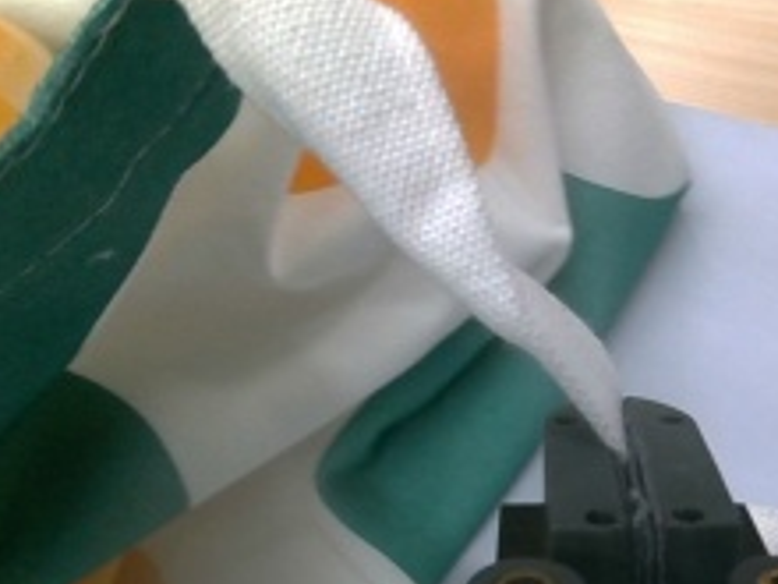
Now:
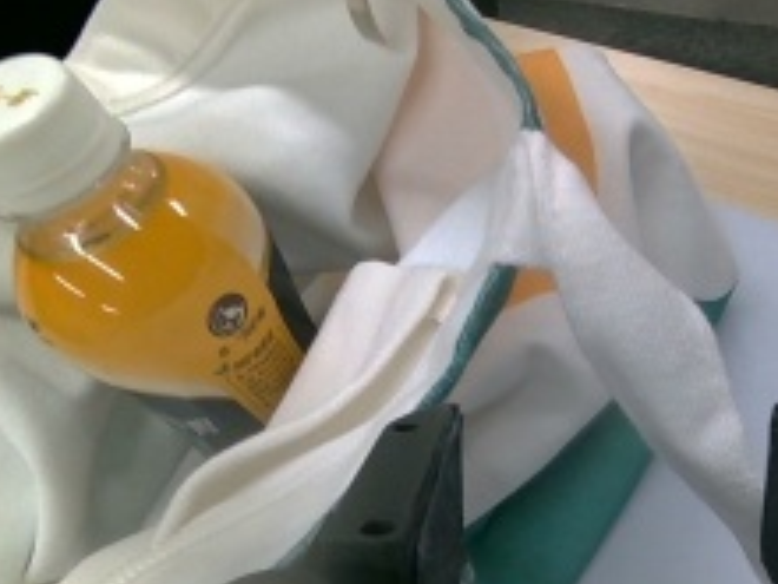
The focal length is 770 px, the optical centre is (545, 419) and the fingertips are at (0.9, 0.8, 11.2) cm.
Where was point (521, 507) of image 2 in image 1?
[412, 435]
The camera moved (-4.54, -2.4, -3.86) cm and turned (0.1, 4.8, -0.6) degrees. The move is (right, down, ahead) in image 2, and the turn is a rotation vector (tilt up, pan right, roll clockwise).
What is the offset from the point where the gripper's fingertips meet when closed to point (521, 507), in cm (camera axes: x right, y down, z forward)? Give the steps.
In image 1: (412, 435)
Lens distortion: small
With the camera's turn undone = (412, 435) rotated by (-0.1, -4.8, 0.6) degrees = (344, 435)
Disparity in x = 344 - 521 = -177 px
Pixels from centre = 344 - 545 = -201 px
Depth = (focal length × move right - pixels from centre × move ahead) / disparity = (770 × (-4.54) - (-201) × (-3.86)) / (-177) = (-3495.8 - 775.86) / (-177) = -4271.66 / (-177) = 24.1 cm
Right of the camera = (x - centre x) × depth / focal length = (521 - 545) × 24.1 / 770 = -0.8 cm
Down from the camera = (y - centre y) × depth / focal length = (507 - 419) × 24.1 / 770 = 2.8 cm
Offset = (right, down, depth) - fingertips = (-0.8, 2.8, 24.1) - (0.9, 0.8, 11.2) = (-1.7, 2.0, 12.9) cm
Is that point where the fingertips would close? no
